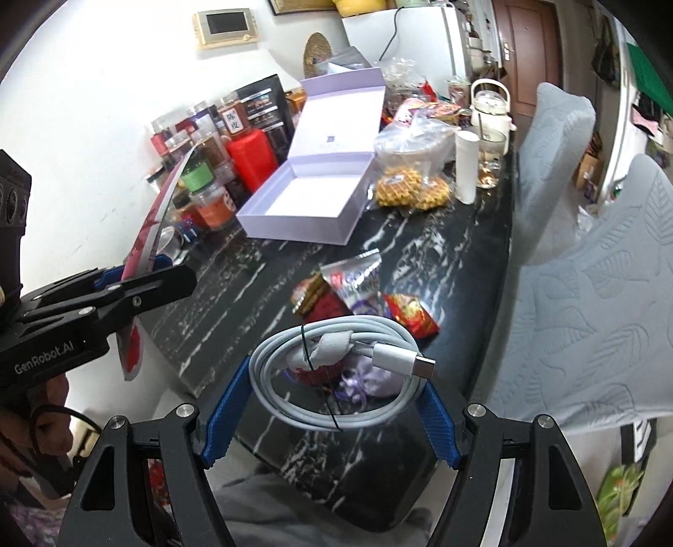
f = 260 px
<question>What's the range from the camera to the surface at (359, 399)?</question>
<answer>0.256 m</answer>
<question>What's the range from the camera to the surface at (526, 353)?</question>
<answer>0.402 m</answer>
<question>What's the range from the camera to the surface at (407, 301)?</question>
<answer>0.289 m</answer>
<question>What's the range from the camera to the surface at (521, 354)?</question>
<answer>0.413 m</answer>
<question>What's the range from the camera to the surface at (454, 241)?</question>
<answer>0.367 m</answer>
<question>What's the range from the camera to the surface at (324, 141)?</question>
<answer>0.532 m</answer>
